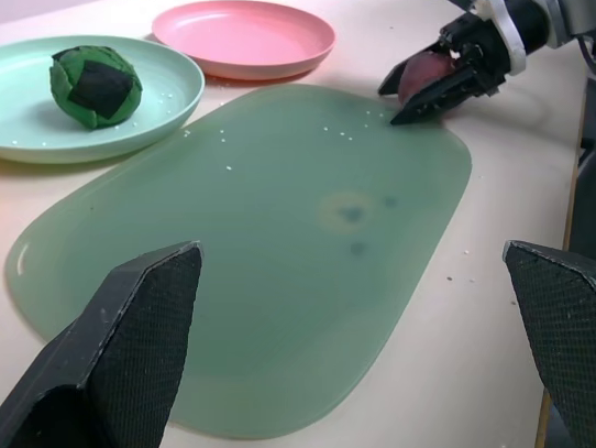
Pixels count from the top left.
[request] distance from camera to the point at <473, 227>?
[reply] It's 0.280 m away.
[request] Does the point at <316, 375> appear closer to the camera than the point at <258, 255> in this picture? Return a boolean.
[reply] True
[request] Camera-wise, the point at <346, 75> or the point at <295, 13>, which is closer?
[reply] The nearer one is the point at <346, 75>.
